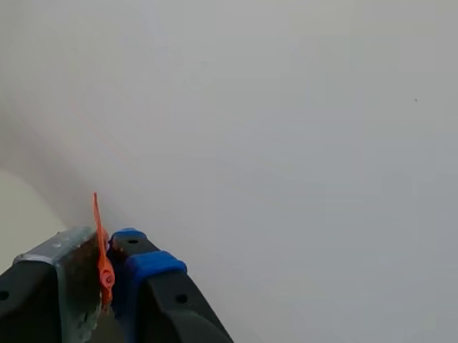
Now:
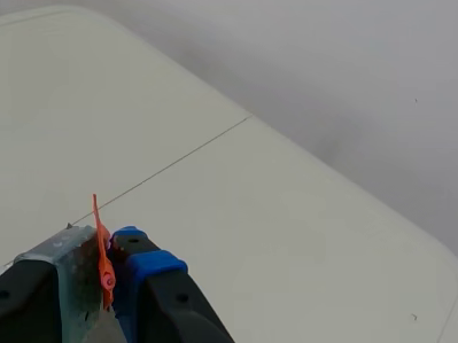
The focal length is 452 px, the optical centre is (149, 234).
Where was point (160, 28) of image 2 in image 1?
[71, 191]
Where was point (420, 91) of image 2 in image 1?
[250, 301]
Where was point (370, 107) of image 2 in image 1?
[216, 302]
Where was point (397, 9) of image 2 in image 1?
[241, 243]
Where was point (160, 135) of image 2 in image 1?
hidden
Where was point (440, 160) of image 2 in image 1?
out of view
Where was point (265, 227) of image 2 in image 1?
out of view
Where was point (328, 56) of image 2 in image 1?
[192, 257]
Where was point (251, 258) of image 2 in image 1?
out of view
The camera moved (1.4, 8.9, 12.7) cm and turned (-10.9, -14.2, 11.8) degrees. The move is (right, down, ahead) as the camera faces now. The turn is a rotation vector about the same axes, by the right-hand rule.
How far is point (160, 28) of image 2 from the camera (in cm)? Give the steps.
Same point in image 1: (71, 191)
Lens distortion: small
Corrected for the turn = (71, 191) rotated by (10.9, 14.2, -11.8) degrees = (166, 109)
Disparity in y = 109 − 28 = 81 px
Pixels from centre = 109 − 234 = -125 px
Depth = (focal length × move down − pixels from centre × move ahead) / disparity = (452 × 8.9 − (-125) × 12.7) / 81 = (4022.8 − (-1587.5)) / 81 = 5610.3 / 81 = 69.3 cm
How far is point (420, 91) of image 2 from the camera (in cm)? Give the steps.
Same point in image 1: (250, 301)
Lens distortion: too large to triangulate
Depth by eye ≈ 50.6 cm
